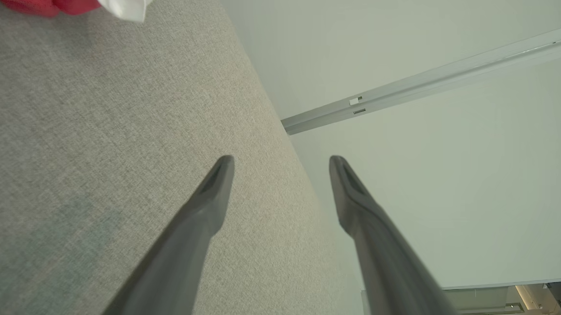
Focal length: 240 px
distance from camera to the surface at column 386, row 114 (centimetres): 68.1
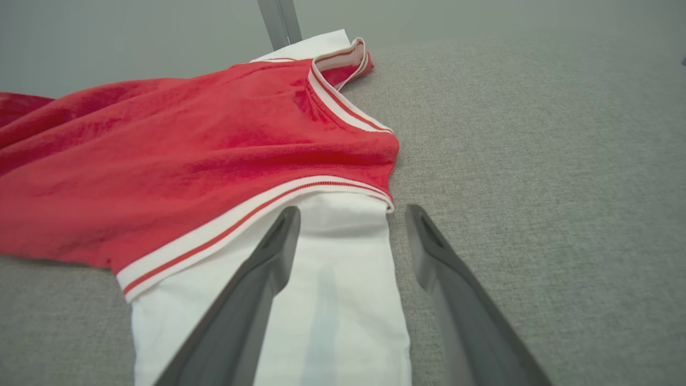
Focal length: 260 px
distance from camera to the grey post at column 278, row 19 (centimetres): 55.4
